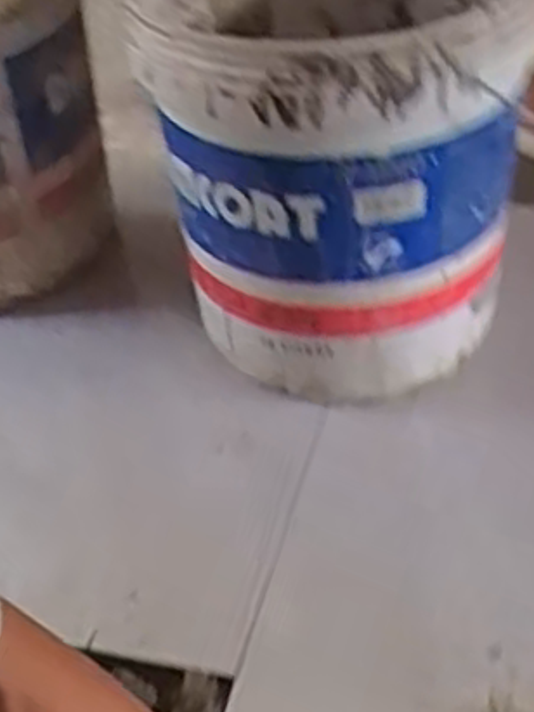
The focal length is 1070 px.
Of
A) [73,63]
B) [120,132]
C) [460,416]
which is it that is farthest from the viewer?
[120,132]

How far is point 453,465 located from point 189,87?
0.35m

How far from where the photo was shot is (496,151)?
2.695ft

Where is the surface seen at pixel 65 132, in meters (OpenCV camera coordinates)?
(-0.183, -0.202, 0.989)

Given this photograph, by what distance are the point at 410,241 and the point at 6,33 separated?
1.203ft

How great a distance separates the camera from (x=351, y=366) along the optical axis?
85.2 cm

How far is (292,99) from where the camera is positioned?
695mm

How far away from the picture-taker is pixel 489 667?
0.69 m

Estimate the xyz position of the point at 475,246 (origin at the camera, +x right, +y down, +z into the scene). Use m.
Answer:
(0.162, -0.084, 0.836)

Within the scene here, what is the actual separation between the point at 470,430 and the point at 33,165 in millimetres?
448

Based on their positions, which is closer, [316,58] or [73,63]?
[316,58]

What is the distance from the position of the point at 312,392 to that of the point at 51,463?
0.23m

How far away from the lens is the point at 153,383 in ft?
3.11

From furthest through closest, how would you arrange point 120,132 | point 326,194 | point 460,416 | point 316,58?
point 120,132 > point 460,416 > point 326,194 > point 316,58

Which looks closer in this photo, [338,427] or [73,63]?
[338,427]

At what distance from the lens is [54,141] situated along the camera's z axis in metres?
0.98

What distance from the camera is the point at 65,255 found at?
3.395 feet

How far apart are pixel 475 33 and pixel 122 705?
490 millimetres

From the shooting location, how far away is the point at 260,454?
872mm

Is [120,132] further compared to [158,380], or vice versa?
[120,132]

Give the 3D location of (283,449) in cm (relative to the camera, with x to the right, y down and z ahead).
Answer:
(1.3, 7.7, 87.8)

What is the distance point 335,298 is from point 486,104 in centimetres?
18.3

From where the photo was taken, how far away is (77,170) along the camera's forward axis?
101.8 cm
